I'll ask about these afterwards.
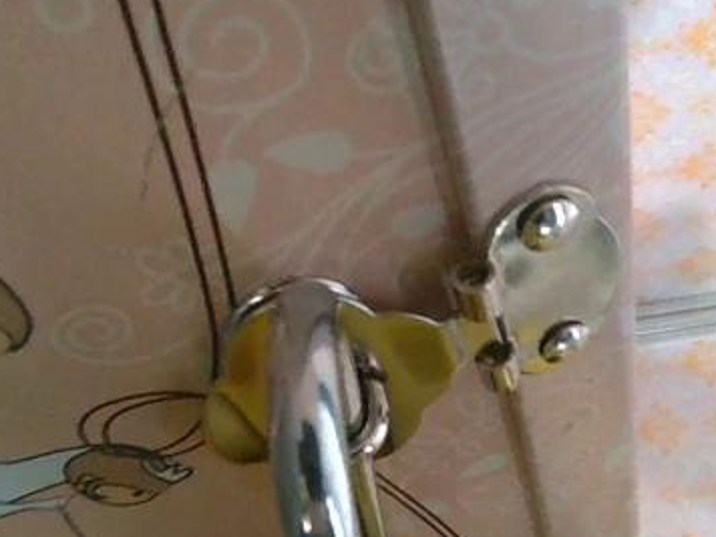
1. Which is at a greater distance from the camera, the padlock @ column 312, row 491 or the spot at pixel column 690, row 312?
the spot at pixel column 690, row 312
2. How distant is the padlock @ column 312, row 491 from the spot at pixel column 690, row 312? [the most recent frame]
~88.3 centimetres
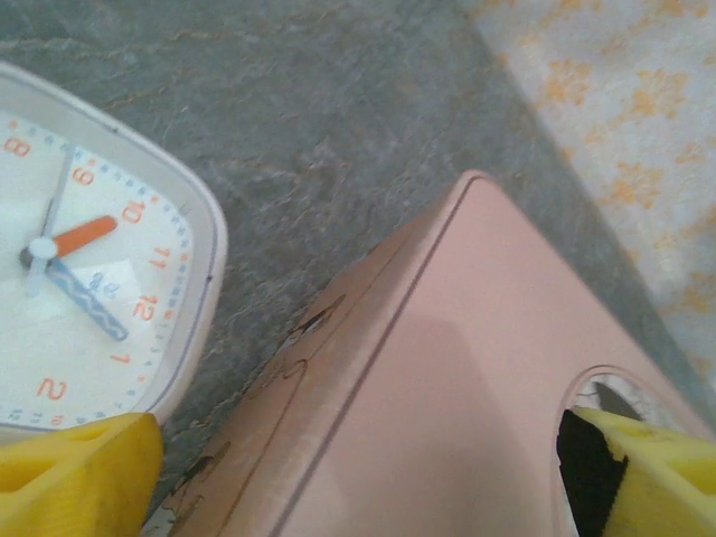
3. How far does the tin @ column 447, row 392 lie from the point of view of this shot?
~10.3 centimetres
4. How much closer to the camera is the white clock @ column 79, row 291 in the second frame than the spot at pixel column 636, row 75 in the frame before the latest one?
53.7 centimetres
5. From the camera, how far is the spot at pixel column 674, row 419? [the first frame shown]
~80.8 centimetres
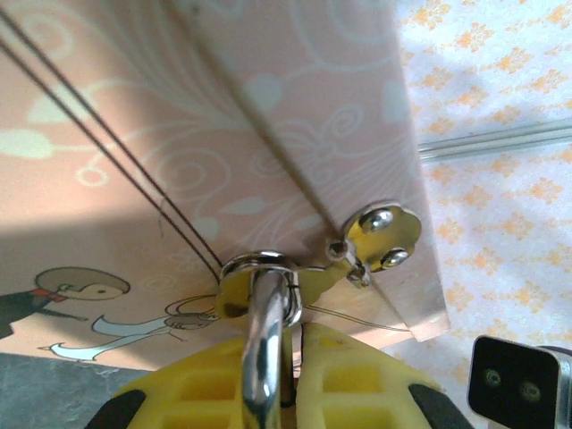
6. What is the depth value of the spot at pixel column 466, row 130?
~77.6 centimetres
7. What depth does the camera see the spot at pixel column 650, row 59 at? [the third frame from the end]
~63.6 centimetres
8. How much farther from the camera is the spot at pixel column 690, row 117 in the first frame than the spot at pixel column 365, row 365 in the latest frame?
60.9 centimetres
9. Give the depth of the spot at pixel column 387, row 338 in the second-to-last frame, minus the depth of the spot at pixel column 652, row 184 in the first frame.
-64.0 centimetres
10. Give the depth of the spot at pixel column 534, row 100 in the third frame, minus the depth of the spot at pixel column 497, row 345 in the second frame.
56.4 centimetres
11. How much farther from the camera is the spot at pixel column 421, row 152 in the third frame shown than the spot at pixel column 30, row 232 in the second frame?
72.5 centimetres
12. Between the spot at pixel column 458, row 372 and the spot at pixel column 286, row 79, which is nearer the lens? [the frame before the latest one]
the spot at pixel column 458, row 372
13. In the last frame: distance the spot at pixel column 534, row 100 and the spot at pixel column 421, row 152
~23.4 centimetres
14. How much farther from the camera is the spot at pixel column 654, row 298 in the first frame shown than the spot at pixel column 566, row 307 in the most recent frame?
25.0 centimetres
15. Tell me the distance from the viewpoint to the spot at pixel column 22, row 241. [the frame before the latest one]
~10.8 centimetres
